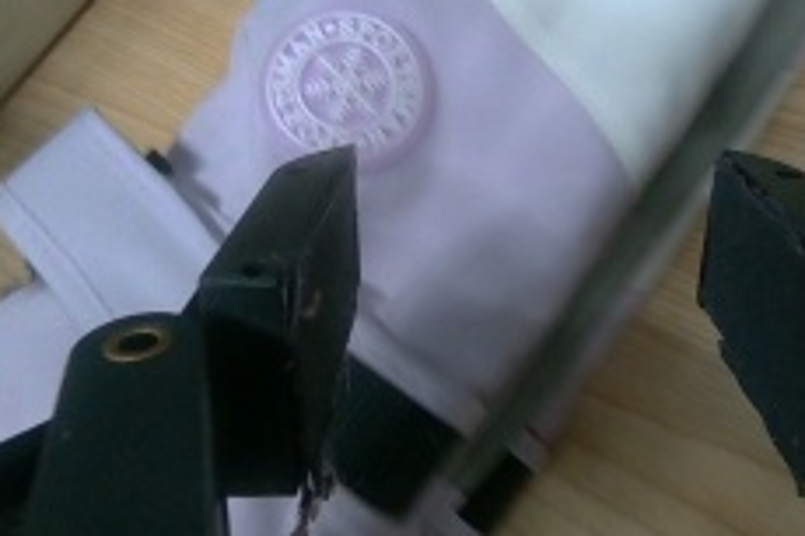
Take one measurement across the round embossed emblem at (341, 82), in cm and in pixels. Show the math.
Physical span ~ 2.5 cm
Edges: (268, 71), (424, 95)
Apparent span = sqrt((424 - 268)**2 + (95 - 71)**2) = 158 px
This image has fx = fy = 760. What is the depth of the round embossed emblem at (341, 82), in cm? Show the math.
Distance from the camera = focal length * physical span / apparent span = 760 * 2.5 / 158 = 12.0 cm
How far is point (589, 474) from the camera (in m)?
0.161
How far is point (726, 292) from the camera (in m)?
0.093
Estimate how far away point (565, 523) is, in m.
0.158
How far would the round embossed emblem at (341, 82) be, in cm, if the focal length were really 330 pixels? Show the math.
Distance from the camera = focal length * physical span / apparent span = 330 * 2.5 / 158 = 5.2 cm
